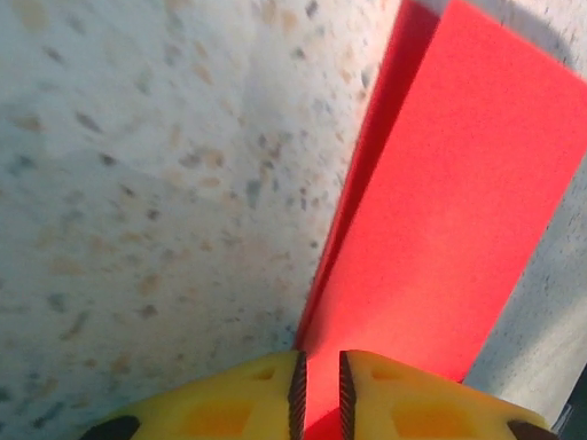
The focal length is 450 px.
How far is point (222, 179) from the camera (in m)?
0.063
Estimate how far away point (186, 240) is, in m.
0.062
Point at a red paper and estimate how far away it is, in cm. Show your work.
Position in the image: (456, 183)
Edges: (306, 439), (516, 35)
Span in pixels = √((516 − 306)² + (439 − 35)²) = 455 px
Real span ≈ 10.9 cm
Distance from the camera = focal length × real span / span in pixels = 450 × 10.9 / 455 = 10.8 cm
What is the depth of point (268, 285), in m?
0.078
